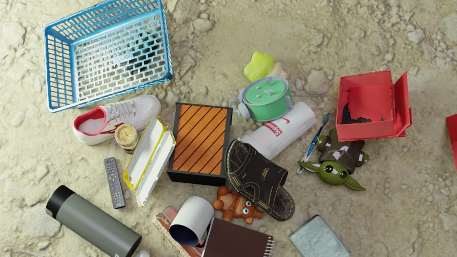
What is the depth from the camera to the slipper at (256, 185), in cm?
110.8
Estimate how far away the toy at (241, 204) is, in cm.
116.7
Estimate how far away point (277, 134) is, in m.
1.146
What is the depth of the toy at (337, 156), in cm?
118.0
